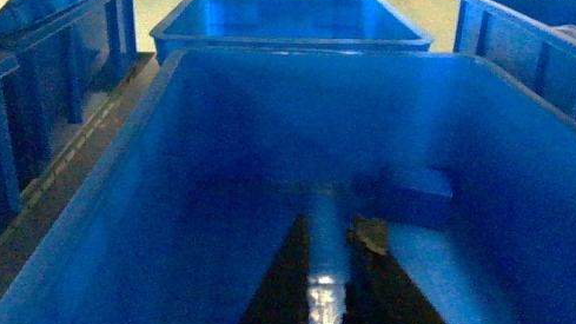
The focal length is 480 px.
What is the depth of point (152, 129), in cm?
34.2
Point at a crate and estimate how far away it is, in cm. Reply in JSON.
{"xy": [231, 14], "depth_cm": 92.7}
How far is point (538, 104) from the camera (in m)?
0.376
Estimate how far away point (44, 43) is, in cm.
55.4
